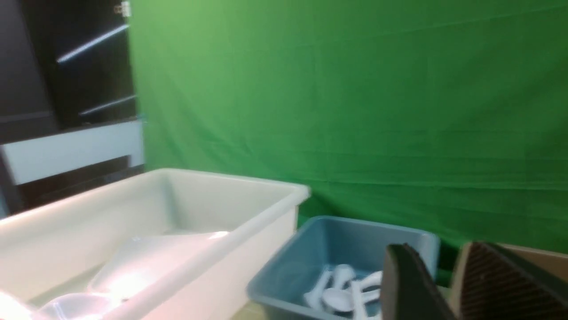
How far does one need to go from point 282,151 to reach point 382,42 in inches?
10.97

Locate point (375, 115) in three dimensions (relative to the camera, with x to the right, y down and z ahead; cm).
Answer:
(14.0, -8.7, 68.3)

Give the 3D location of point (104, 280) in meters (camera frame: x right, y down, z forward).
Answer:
(-0.347, 0.208, 0.746)

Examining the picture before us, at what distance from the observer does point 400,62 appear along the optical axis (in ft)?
2.103

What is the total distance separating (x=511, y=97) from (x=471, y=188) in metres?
0.147

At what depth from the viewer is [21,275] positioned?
68.6 cm

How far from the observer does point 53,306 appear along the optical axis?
0.602 meters

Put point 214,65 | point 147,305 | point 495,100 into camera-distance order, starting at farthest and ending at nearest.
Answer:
point 214,65 > point 495,100 > point 147,305

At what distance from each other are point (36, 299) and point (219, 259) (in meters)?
0.392

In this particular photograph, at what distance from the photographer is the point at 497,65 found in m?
0.576

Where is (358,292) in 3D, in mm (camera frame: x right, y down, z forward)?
(106, 201, 650)

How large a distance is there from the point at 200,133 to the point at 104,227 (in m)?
0.274

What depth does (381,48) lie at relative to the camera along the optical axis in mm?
650

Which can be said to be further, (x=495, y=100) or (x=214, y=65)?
(x=214, y=65)

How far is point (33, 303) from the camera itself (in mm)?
689

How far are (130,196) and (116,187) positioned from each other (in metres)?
0.039

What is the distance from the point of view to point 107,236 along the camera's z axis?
0.823 metres

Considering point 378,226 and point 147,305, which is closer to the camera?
point 147,305

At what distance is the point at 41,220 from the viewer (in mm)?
713

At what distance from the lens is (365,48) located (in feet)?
2.174

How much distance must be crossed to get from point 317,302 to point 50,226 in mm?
493

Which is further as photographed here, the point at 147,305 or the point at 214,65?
the point at 214,65

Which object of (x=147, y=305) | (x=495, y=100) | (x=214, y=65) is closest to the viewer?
(x=147, y=305)
